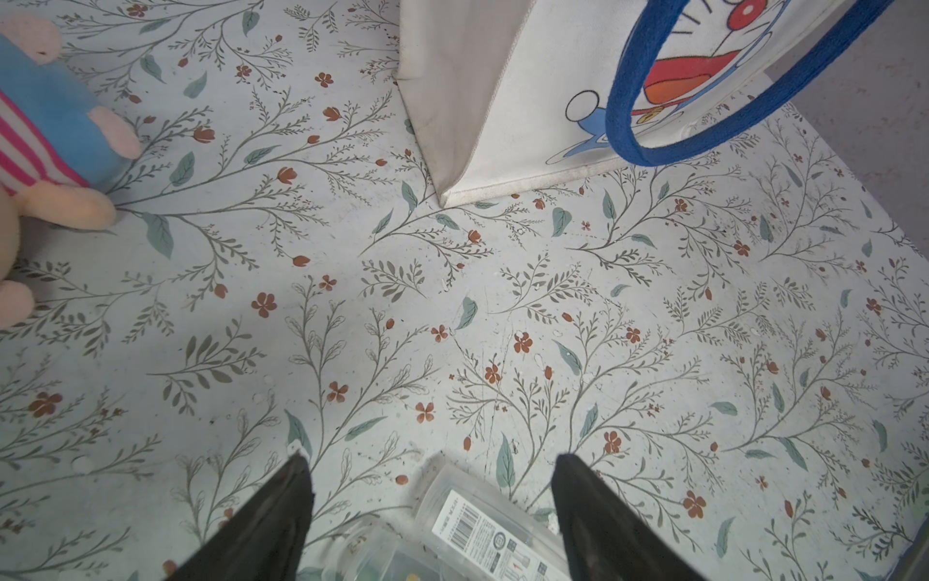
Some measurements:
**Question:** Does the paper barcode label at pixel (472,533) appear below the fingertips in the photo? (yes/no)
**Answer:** Yes.

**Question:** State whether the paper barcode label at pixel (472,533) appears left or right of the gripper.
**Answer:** right

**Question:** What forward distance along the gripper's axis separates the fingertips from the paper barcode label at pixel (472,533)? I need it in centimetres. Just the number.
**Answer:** 4.9

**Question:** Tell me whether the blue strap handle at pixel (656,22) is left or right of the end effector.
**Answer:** right

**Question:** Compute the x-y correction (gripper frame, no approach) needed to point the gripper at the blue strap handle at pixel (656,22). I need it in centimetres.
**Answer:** 10.1 to the right / 12.3 up

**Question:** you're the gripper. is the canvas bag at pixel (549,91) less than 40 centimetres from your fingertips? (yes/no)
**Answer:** Yes.

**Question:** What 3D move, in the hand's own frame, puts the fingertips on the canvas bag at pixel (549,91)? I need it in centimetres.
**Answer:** 6.8 to the right / 9.8 up / 17.3 forward

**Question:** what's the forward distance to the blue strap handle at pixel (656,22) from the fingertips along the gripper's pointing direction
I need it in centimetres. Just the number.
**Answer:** 12.6

